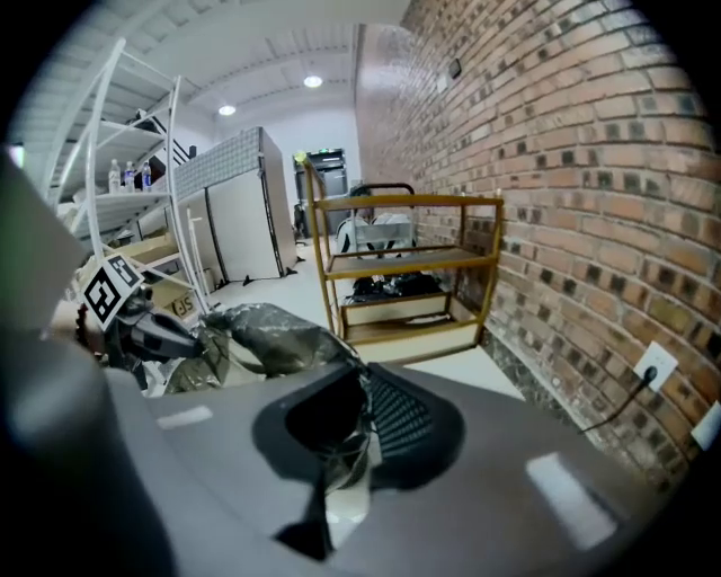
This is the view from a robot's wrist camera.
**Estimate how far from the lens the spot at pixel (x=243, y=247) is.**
1.88 m

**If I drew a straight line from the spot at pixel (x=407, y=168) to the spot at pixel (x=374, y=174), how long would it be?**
1.76 m

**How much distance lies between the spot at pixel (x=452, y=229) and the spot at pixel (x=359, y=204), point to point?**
0.72 m

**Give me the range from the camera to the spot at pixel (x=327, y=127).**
4.09 m

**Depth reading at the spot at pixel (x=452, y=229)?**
0.92 m

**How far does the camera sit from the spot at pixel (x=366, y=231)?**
1.34 m

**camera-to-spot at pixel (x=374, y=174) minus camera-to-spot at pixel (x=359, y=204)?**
2.43 m

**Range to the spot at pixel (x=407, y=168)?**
1.41 m

